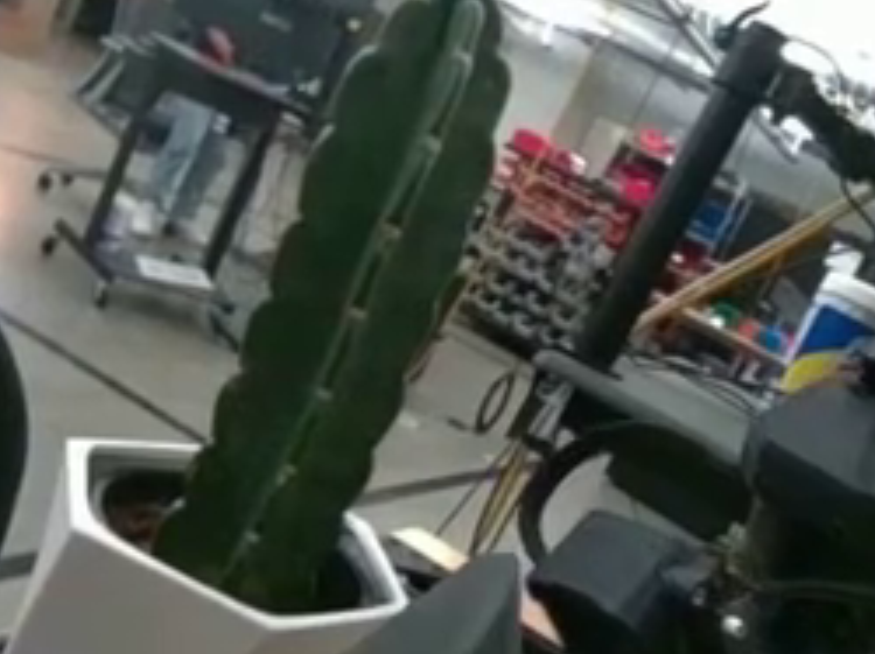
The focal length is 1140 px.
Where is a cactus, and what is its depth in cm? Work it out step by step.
Pixel: (344, 323)
Opposite edges: (281, 248), (440, 312)
Apparent size = √((440 − 281)² + (312 − 248)²) = 171 px
Physical size ≈ 6.1 cm
Depth = focal length × physical size / apparent size = 1140 × 6.1 / 171 = 40.7 cm
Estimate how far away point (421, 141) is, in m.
0.39
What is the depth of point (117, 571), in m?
0.37
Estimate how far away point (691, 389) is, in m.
1.22
